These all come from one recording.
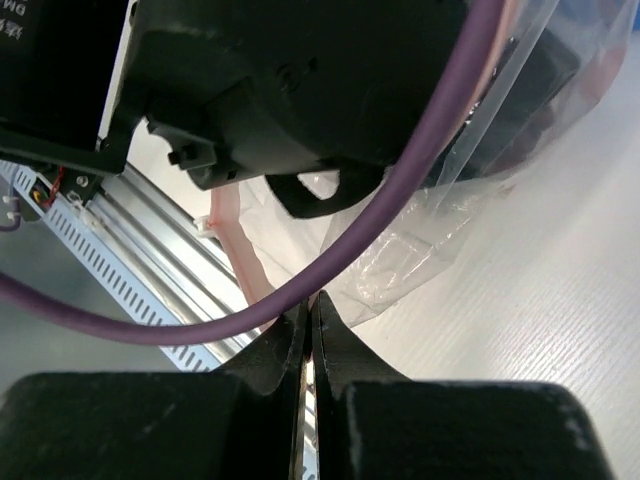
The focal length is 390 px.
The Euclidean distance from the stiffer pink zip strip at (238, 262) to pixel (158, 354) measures 0.142 metres.
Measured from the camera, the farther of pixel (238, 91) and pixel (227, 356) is pixel (227, 356).
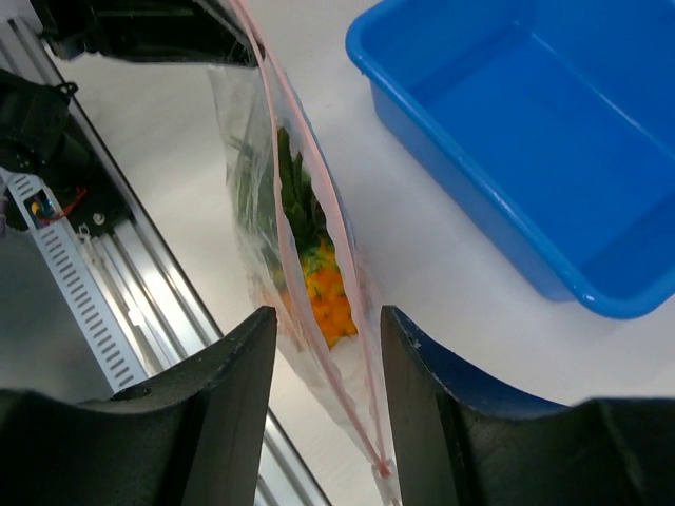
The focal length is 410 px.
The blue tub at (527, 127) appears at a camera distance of 0.522 metres.
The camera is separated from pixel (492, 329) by 0.455 metres.
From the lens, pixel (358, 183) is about 0.515 metres away.
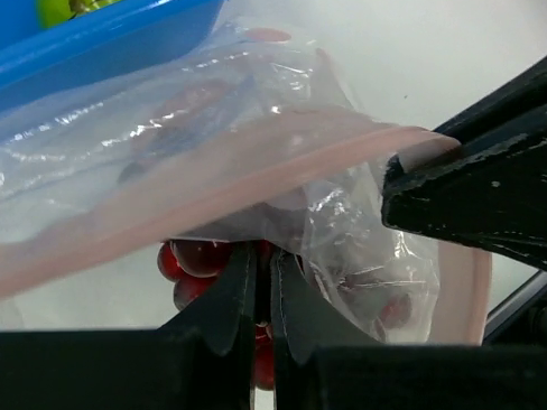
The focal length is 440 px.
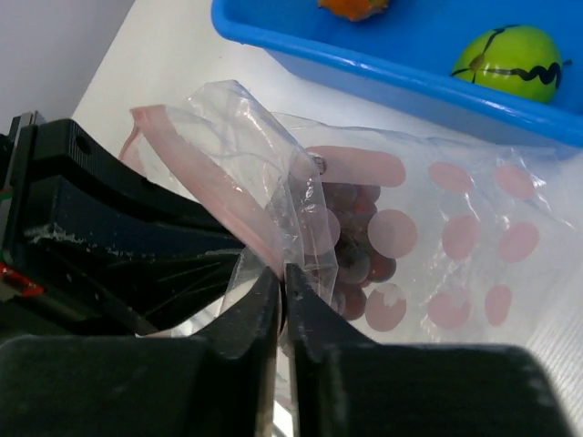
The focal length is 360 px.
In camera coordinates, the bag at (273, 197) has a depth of 0.156 metres.
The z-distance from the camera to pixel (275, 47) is 0.324 metres.
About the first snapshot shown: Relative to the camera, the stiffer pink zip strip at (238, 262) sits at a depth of 0.386 metres.
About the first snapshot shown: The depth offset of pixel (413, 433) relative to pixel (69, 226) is -0.450 metres.
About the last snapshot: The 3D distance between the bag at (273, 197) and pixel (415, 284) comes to 0.216 metres.
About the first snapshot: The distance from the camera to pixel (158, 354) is 0.420 metres.
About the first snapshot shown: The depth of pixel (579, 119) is 0.284 metres.
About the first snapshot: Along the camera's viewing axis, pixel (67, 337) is 0.475 metres out.
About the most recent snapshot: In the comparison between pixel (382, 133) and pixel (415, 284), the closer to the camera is pixel (415, 284).
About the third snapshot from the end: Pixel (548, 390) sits 0.433 metres from the camera.
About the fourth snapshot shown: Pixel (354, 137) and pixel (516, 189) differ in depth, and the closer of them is pixel (516, 189).
